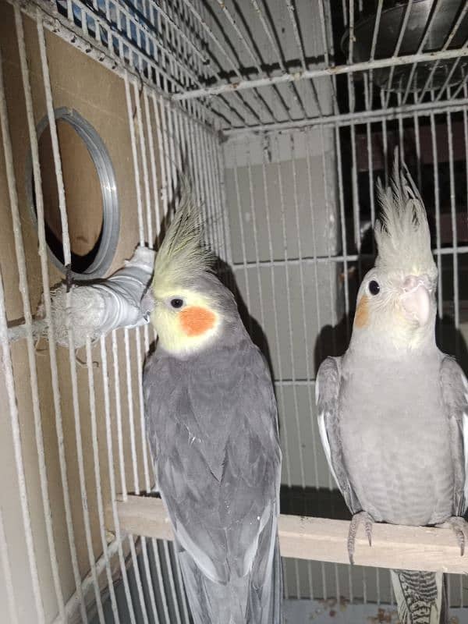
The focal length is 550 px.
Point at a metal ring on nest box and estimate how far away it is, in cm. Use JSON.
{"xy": [102, 187], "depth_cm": 25.3}
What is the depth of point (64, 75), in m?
0.222
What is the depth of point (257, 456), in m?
0.229
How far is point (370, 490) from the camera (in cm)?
26.5
